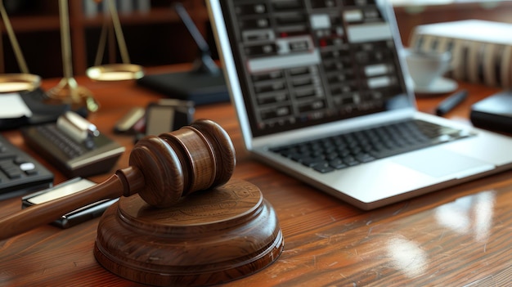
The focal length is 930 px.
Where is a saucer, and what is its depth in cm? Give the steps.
Position in the image: (437, 87)
Edges: (414, 91), (456, 83)
Size in pixels = √((456 - 414)² + (91 - 83)²) = 43 px
Actual size ≈ 8.0 cm
Depth = focal length × actual size / size in pixels = 930 × 8.0 / 43 = 173.0 cm
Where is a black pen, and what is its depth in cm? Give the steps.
Position in the image: (451, 102)
Edges: (436, 114), (467, 91)
Size in pixels = √((467 - 436)² + (114 - 91)²) = 39 px
Actual size ≈ 6.6 cm
Depth = focal length × actual size / size in pixels = 930 × 6.6 / 39 = 157.4 cm
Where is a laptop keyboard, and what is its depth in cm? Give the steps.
Position in the image: (369, 144)
Edges: (272, 150), (470, 134)
Size in pixels = √((470 - 272)² + (150 - 134)²) = 199 px
Actual size ≈ 28.6 cm
Depth = focal length × actual size / size in pixels = 930 × 28.6 / 199 = 133.7 cm
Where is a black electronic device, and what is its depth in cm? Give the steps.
Position in the image: (74, 145)
Edges: (21, 129), (117, 159)
Size in pixels = √((117 - 21)² + (159 - 129)²) = 101 px
Actual size ≈ 14.0 cm
Depth = focal length × actual size / size in pixels = 930 × 14.0 / 101 = 128.9 cm
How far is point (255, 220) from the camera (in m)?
1.073
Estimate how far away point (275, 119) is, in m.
1.356
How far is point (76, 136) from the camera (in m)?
1.307
